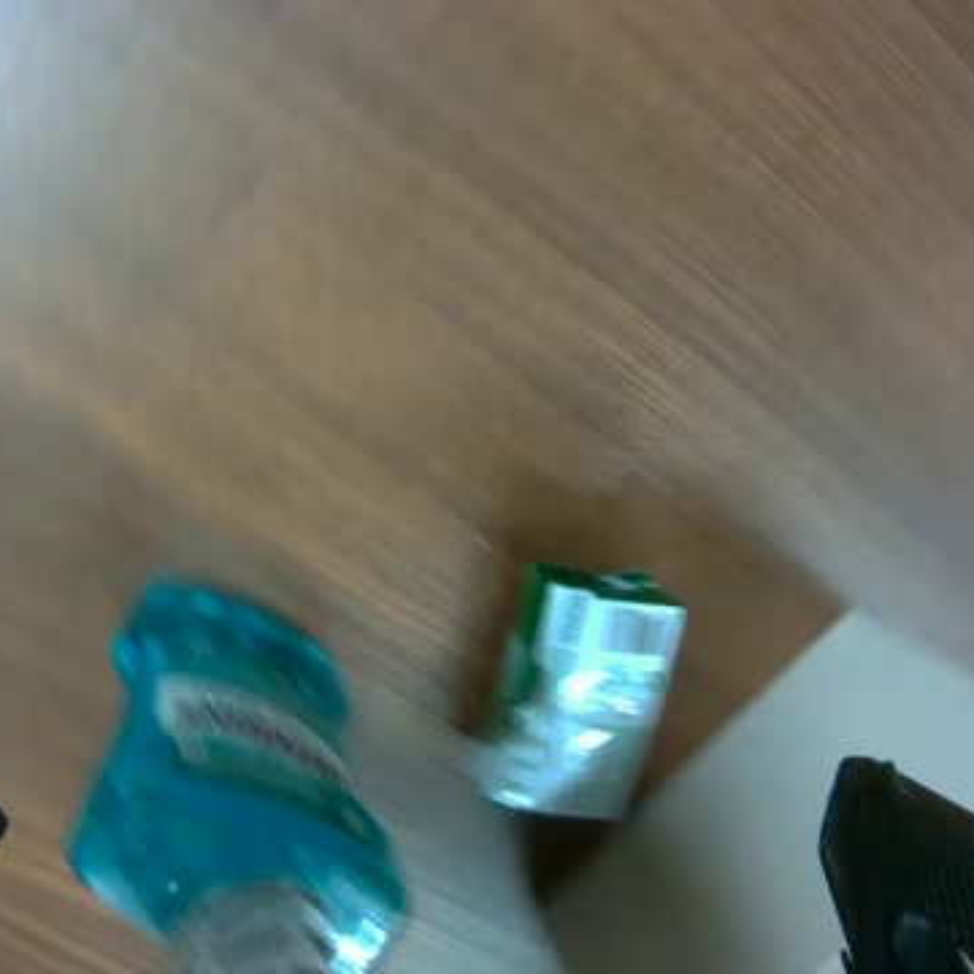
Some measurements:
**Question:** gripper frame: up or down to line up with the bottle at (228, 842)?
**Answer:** down

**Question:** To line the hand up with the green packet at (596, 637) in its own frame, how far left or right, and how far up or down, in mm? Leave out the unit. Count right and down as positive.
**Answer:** [65, 105]

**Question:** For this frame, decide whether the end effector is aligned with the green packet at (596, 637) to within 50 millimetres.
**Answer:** no

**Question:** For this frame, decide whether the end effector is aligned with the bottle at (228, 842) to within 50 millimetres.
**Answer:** no

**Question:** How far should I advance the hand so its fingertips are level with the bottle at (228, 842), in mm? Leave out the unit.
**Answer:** 54

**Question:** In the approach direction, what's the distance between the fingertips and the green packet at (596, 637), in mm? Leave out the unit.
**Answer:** 176

